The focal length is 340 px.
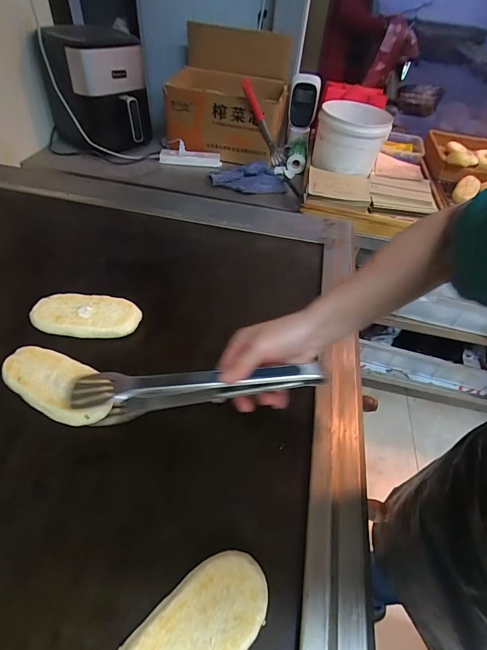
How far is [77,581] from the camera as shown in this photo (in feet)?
0.982

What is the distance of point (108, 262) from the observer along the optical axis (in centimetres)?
59.4

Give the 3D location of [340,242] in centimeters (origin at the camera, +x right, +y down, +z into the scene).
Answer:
(18.8, -16.1, 67.1)

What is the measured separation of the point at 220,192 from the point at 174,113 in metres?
0.433

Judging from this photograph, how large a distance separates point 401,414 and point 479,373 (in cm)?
34.6

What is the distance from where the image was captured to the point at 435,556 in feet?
2.045

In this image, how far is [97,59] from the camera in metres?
1.070

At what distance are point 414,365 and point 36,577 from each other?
1408 mm

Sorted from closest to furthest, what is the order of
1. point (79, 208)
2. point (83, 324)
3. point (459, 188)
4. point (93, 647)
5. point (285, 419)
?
point (93, 647) → point (285, 419) → point (83, 324) → point (79, 208) → point (459, 188)

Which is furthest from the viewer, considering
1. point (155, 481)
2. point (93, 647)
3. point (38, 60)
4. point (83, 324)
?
point (38, 60)

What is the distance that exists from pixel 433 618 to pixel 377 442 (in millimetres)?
775

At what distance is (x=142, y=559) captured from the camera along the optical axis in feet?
1.015

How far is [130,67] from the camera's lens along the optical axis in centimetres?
115.2

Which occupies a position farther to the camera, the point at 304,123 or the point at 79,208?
the point at 304,123

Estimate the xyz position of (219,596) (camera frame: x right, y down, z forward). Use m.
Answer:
(-0.019, 0.218, 0.277)

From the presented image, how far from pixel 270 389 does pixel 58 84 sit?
1272 millimetres

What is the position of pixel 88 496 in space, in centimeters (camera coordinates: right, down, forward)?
(-15.3, 17.0, 34.1)

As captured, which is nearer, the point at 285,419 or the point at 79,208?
the point at 285,419

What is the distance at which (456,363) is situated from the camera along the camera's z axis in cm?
136.4

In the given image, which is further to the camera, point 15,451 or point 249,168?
point 249,168

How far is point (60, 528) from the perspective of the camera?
1.066ft

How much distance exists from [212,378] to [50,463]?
18.9 centimetres

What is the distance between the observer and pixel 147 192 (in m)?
0.755
